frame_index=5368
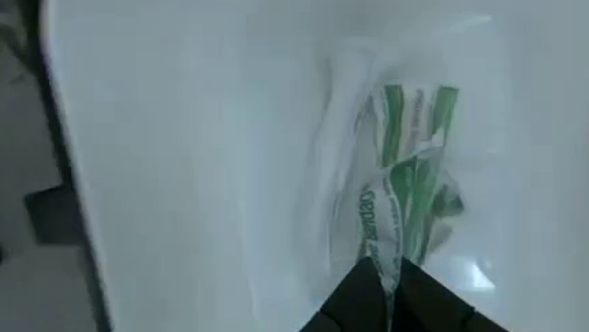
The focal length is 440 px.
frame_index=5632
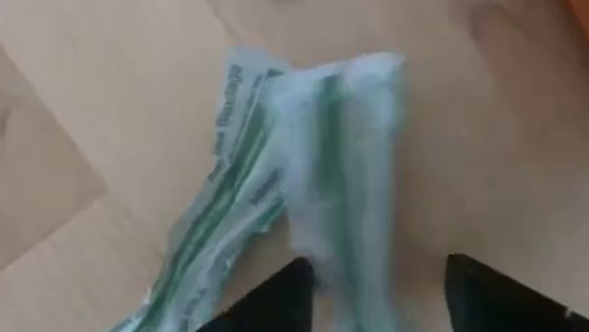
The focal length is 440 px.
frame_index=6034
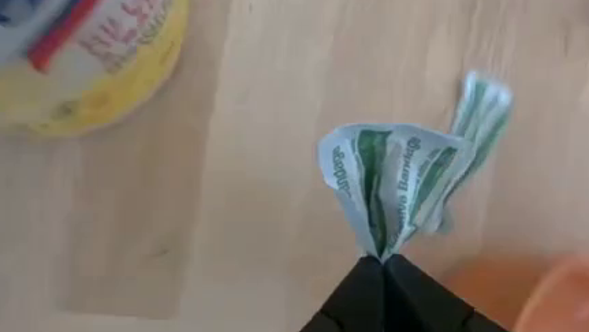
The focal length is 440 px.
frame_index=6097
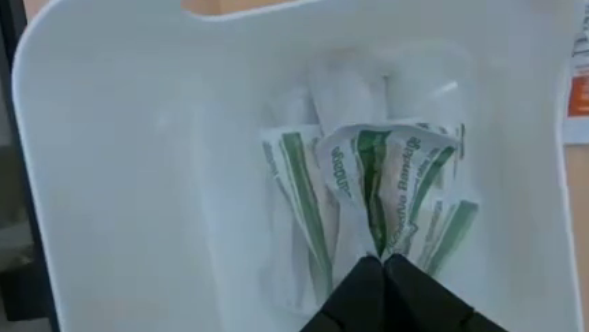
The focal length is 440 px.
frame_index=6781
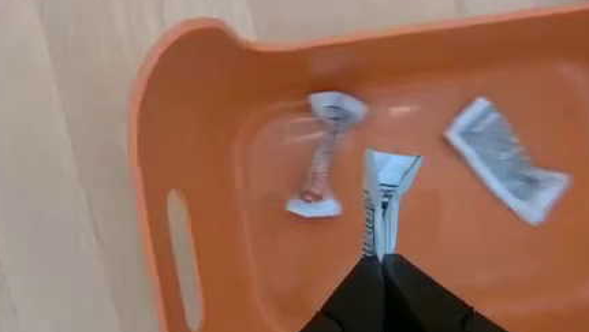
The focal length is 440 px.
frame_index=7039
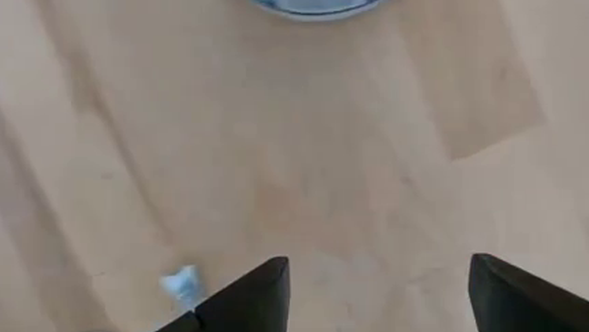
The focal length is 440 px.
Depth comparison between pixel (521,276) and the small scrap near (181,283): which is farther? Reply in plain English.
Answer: The small scrap near (181,283) is more distant.
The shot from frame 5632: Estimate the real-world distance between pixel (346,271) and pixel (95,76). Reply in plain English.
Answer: I get 7.6cm.
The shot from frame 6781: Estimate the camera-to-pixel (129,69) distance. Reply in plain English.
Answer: Somewhere near 21.1cm.
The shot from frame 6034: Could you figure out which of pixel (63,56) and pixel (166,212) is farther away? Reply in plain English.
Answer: Pixel (166,212), by depth.
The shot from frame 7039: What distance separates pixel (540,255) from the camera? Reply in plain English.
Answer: Estimated at 20.0cm.
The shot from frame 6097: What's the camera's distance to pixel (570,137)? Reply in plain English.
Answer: It's 15.8cm away.
